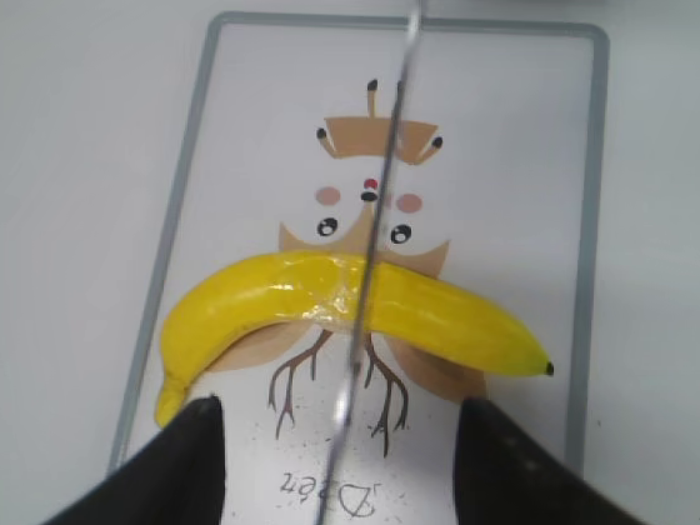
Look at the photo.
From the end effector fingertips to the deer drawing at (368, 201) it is 227mm.
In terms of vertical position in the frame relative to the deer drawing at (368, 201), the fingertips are further down.
